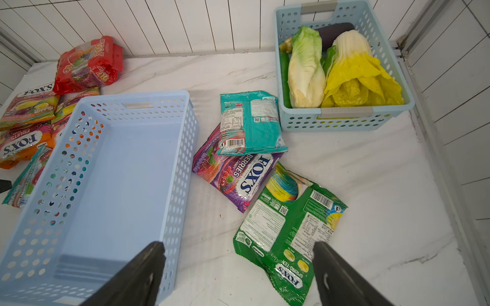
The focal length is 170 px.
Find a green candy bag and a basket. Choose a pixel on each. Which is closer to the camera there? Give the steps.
Green candy bag: pixel (293, 217), depth: about 28.8 cm
Basket: pixel (108, 200), depth: about 35.3 cm
Depths: 28.8 < 35.3
Closer: green candy bag
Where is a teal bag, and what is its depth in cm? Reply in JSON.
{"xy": [250, 134], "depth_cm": 33.4}
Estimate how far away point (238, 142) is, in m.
0.327
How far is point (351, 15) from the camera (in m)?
0.408
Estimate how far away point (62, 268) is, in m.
0.309
